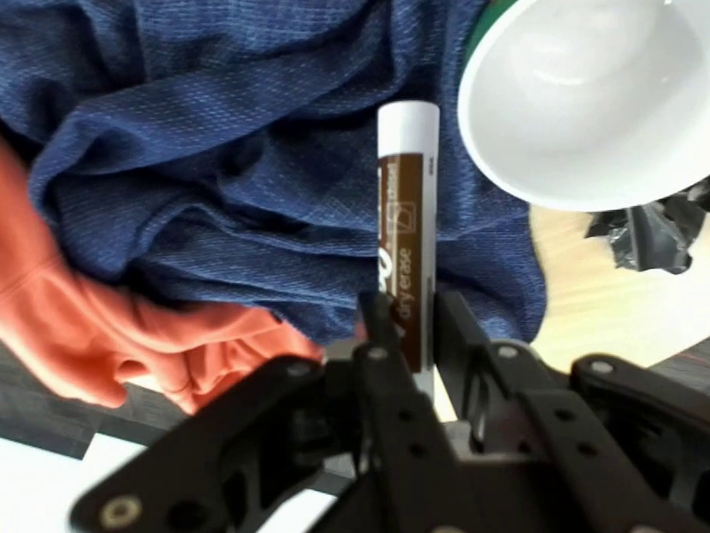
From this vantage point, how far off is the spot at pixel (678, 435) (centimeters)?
about 10.9 cm
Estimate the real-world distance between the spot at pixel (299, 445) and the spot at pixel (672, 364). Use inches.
about 72.8 in
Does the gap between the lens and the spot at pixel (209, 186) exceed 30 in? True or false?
false
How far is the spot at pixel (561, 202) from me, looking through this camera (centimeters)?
about 28.0 cm
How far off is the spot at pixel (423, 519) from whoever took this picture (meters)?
about 0.073 m
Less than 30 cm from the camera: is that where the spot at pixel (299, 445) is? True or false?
true
